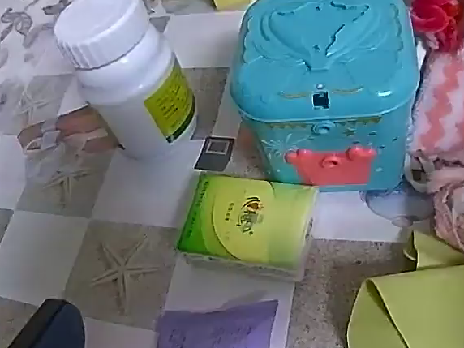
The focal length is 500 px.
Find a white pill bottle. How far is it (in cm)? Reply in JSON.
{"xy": [128, 70], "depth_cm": 24.6}
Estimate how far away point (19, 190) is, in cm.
31.3
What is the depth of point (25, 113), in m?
0.356
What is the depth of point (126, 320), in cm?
24.8
